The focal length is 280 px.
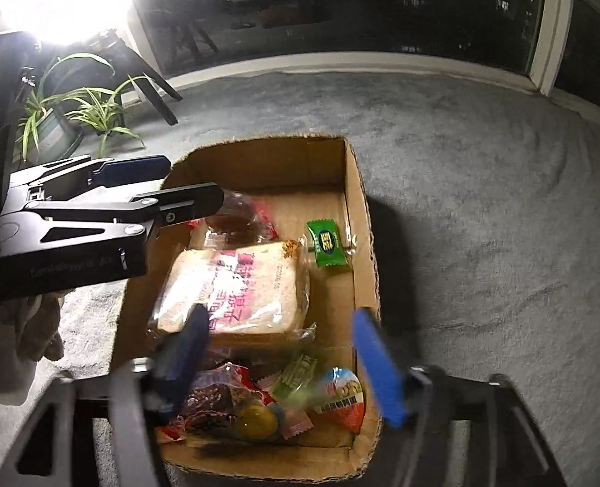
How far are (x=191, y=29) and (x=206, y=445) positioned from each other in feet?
2.050

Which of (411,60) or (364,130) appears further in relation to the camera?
(411,60)

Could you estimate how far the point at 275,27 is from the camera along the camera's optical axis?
15.99 inches

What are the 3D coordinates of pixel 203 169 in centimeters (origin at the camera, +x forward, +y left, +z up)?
(27.0, 9.9, 7.6)

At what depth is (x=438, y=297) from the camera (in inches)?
8.55

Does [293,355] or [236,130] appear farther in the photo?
[236,130]

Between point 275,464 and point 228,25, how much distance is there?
61.6cm

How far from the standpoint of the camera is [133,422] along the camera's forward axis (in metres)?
0.050

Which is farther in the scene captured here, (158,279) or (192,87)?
(192,87)

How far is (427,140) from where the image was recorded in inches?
12.63

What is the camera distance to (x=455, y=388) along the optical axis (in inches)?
2.86

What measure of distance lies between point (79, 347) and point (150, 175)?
8.15 inches

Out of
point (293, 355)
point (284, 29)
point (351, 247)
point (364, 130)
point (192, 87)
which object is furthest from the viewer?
point (192, 87)

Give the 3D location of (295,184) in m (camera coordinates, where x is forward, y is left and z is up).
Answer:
(0.288, 0.004, 0.061)

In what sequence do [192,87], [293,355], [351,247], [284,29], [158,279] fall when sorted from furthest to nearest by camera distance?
[192,87] → [284,29] → [351,247] → [158,279] → [293,355]

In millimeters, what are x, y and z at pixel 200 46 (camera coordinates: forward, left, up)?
(428, 188, 393)

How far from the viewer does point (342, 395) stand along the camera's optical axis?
0.160 m

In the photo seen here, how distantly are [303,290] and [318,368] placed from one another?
59 mm

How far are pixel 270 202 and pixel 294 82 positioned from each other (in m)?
0.277

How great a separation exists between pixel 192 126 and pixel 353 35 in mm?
345

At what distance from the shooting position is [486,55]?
0.396 meters

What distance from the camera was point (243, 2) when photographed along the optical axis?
0.357 meters

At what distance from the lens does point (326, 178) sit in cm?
27.7
